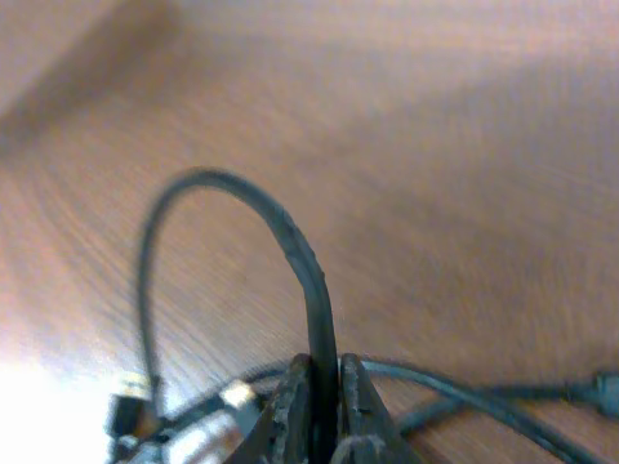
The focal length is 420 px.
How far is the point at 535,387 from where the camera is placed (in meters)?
0.148

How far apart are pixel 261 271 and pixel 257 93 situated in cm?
18.1

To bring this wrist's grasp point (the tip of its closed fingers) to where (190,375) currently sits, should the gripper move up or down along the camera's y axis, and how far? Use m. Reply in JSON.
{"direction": "down", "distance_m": 0.042}

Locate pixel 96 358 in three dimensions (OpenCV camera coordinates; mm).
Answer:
(-135, 80, 269)

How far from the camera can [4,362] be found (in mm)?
315

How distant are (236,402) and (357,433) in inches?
5.10

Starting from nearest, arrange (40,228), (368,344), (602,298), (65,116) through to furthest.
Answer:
1. (602,298)
2. (368,344)
3. (40,228)
4. (65,116)

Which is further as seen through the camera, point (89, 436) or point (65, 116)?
point (65, 116)

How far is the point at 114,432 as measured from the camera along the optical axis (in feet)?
0.720

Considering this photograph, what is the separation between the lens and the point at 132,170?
384mm

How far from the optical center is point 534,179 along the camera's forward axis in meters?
0.192

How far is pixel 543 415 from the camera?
143 millimetres

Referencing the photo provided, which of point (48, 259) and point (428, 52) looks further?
point (48, 259)

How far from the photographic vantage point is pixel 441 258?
0.194 meters

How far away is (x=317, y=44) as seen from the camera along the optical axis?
0.354m

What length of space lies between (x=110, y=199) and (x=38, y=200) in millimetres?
133

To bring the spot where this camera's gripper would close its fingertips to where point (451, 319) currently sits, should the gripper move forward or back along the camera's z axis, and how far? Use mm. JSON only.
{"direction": "forward", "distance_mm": 81}

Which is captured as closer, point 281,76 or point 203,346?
point 203,346

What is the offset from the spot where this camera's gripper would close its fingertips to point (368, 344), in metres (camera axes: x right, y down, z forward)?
(0.023, 0.016, 0.093)

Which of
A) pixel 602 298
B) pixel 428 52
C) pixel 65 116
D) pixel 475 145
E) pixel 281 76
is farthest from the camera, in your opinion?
pixel 65 116

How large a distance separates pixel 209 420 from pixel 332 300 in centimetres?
8.3

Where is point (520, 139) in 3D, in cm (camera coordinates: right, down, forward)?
(10.7, -4.7, 20.8)

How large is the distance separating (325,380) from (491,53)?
0.243 metres

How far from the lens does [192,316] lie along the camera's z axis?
0.816 ft

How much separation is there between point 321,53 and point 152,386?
27.4 cm

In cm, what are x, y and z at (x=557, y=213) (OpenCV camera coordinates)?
(10.9, -0.8, 17.9)

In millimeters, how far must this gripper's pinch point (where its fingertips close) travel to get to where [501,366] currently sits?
95
